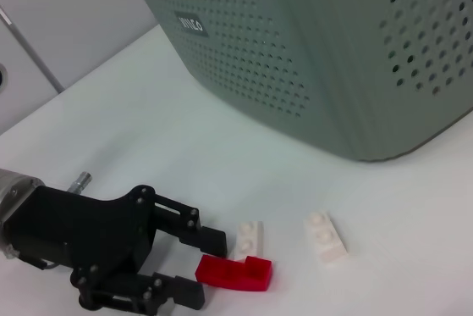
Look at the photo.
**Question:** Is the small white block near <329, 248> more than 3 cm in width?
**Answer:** no

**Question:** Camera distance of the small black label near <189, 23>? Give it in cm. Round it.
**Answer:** 43 cm

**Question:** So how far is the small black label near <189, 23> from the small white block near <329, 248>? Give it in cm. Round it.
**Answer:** 22 cm

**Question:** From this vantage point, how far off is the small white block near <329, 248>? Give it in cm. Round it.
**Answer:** 30 cm

